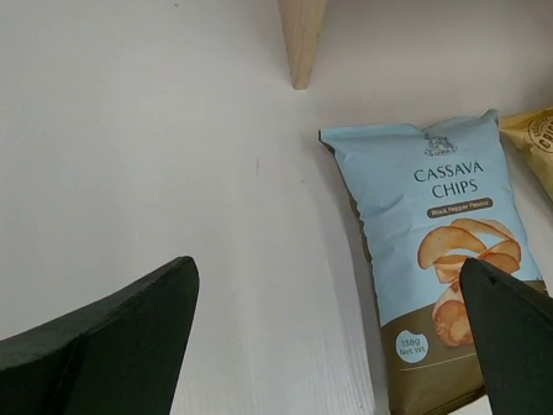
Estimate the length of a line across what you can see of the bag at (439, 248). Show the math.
Real span ≈ 25.0 cm
Edges: (412, 126), (474, 398)
Apparent span = sqrt((474 - 412)^2 + (398 - 126)^2) = 279 px
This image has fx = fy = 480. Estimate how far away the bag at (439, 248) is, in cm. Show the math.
Depth = focal length * real span / apparent span = 480 * 25.0 / 279 = 43.0 cm
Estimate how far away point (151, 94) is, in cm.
48.3
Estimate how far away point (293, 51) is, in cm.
48.8
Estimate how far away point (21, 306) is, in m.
0.402
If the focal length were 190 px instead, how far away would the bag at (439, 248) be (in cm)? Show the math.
Depth = focal length * real span / apparent span = 190 * 25.0 / 279 = 17.0 cm
